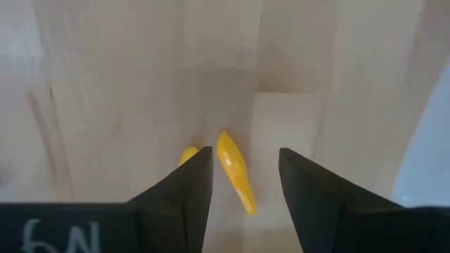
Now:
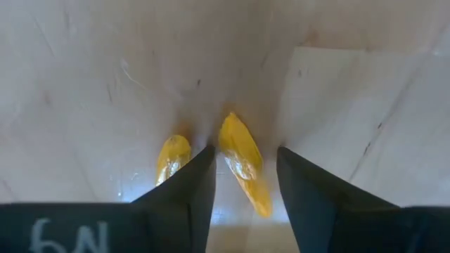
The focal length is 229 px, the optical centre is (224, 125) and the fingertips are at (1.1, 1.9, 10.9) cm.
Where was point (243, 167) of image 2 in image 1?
[233, 166]
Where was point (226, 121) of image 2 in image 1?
[220, 136]
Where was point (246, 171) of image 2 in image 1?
[235, 169]
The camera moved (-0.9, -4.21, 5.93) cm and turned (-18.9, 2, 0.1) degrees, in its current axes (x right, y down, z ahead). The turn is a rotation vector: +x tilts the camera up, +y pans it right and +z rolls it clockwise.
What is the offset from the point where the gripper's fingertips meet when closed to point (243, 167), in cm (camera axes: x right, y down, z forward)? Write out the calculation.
In image 1: (233, 166)
Lens distortion: small
Without the rotation = (233, 166) rotated by (18.9, -2, -0.1) degrees = (225, 90)
Parallax in y = 90 − 167 = -77 px
Pixels from centre = 90 − 125 = -35 px
Depth = (focal length × move down − pixels from centre × move ahead) ÷ parallax = (229 × (-4.21) − (-35) × 5.93) ÷ (-77) = (-964.09 − (-207.55)) ÷ (-77) = -756.54 ÷ (-77) = 9.8 cm
Right of the camera = (x − centre x) × depth ÷ focal length = (243 − 224) × 9.8 ÷ 229 = 0.8 cm
Down from the camera = (y − centre y) × depth ÷ focal length = (167 − 125) × 9.8 ÷ 229 = 1.8 cm
From the fingertips = (right, down, depth) − fingertips = (0.8, 1.8, 9.8) − (1.1, 1.9, 10.9) = (-0.3, -0.1, -1.1) cm
Between the fingers? yes
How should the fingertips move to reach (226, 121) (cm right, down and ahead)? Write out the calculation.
In image 1: (220, 136)
Lens distortion: small
Without the rotation = (220, 136) rotated by (18.9, -2, -0.1) degrees = (212, 59)
Parallax in y = 59 − 121 = -62 px
Pixels from centre = 59 − 125 = -66 px
Depth = (focal length × move down − pixels from centre × move ahead) ÷ parallax = (229 × (-4.21) − (-66) × 5.93) ÷ (-62) = (-964.09 − (-391.38)) ÷ (-62) = -572.71 ÷ (-62) = 9.2 cm
Right of the camera = (x − centre x) × depth ÷ focal length = (226 − 224) × 9.2 ÷ 229 = 0.1 cm
Down from the camera = (y − centre y) × depth ÷ focal length = (121 − 125) × 9.2 ÷ 229 = -0.2 cm
From the fingertips = (right, down, depth) − fingertips = (0.1, -0.2, 9.2) − (1.1, 1.9, 10.9) = (-1.0, -2.1, -1.7) cm
Between the fingers? no
